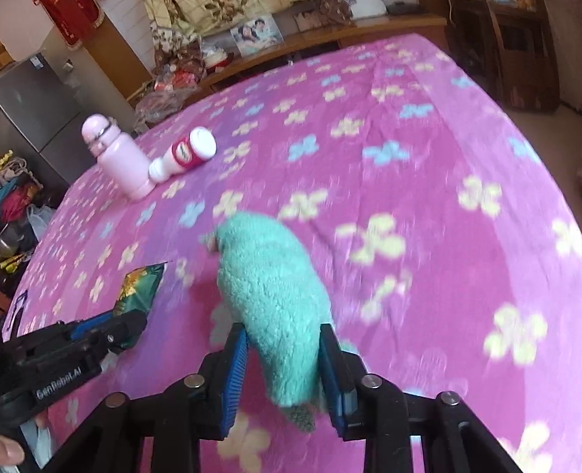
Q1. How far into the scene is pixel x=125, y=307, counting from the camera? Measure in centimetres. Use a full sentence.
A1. In camera coordinates, pixel x=125, y=307 has a depth of 17.3 centimetres.

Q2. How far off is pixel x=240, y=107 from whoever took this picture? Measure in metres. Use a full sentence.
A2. Looking through the camera, pixel x=240, y=107 is about 0.474 metres away.

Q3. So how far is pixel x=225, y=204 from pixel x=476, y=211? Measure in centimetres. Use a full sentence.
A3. Pixel x=476, y=211 lies at a distance from pixel x=225, y=204 of about 23.1 centimetres.

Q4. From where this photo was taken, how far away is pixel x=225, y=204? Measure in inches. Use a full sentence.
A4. The z-distance from the camera to pixel x=225, y=204 is 10.7 inches.

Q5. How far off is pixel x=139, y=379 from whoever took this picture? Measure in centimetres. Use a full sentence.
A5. Pixel x=139, y=379 appears at a camera distance of 17.4 centimetres.

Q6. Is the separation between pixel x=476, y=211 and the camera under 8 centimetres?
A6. no

